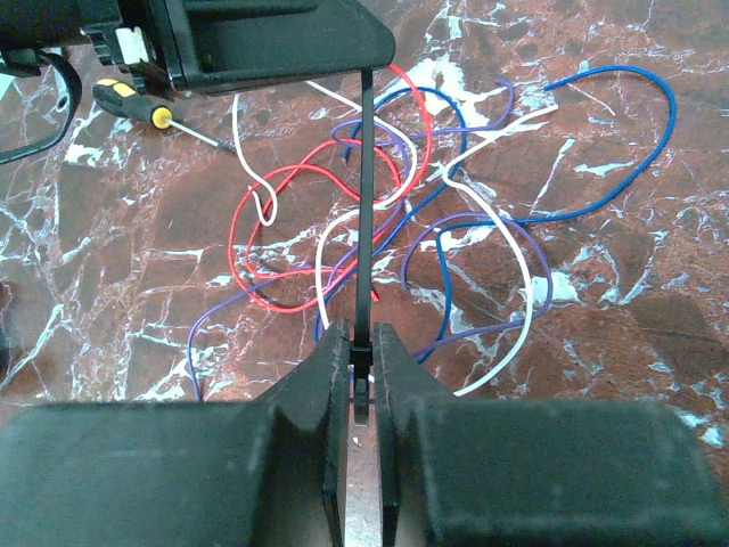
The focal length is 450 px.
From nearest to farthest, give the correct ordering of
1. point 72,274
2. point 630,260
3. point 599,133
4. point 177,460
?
point 177,460
point 630,260
point 599,133
point 72,274

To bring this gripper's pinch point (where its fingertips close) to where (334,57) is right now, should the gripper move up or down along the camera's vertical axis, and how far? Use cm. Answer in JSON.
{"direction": "up", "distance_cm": 10.1}

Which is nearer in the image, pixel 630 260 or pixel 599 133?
pixel 630 260

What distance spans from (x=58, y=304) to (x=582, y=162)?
0.338 metres

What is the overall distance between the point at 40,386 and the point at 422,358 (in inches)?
10.26

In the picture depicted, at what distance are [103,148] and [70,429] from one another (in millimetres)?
387

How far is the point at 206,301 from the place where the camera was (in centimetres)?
25.3

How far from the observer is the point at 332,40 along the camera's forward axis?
0.167m

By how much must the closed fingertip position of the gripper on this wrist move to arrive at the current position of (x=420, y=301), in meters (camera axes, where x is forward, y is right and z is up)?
(0.050, 0.029, 0.007)

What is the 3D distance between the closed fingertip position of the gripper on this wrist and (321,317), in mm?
69

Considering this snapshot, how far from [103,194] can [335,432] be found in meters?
0.319

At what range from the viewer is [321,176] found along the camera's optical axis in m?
0.247

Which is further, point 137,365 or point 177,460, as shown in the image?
point 137,365

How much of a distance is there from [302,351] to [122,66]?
0.449ft

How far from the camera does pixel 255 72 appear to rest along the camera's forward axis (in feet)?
0.511

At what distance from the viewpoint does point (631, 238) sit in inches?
6.75

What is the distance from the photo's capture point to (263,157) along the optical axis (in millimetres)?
271

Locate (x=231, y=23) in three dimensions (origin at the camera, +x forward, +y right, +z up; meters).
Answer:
(0.156, -0.048, 0.089)

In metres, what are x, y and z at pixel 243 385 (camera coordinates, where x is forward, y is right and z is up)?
(0.224, -0.062, -0.055)

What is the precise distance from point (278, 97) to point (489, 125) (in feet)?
0.462

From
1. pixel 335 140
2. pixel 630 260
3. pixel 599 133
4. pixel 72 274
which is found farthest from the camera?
pixel 72 274

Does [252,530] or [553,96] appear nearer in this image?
[252,530]

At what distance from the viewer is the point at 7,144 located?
42.5cm

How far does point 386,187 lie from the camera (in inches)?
8.92

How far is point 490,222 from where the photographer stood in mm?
198

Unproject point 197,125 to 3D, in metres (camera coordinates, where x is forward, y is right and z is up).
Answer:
(0.309, -0.118, 0.105)

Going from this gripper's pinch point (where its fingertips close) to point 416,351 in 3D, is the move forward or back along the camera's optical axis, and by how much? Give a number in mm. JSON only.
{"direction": "forward", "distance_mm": 44}
